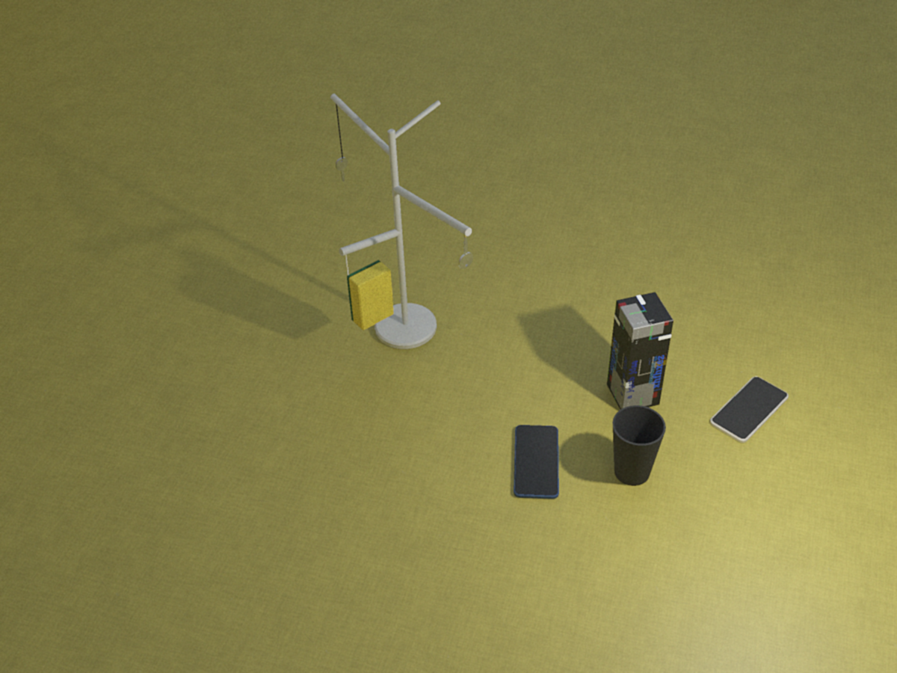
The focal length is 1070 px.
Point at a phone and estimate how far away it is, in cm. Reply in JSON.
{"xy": [536, 462], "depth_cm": 170.1}
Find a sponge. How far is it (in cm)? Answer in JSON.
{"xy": [370, 294], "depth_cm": 177.1}
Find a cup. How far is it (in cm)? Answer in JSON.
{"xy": [636, 430], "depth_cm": 167.1}
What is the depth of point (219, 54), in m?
2.66
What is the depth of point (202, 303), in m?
2.00
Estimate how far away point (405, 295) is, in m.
1.88
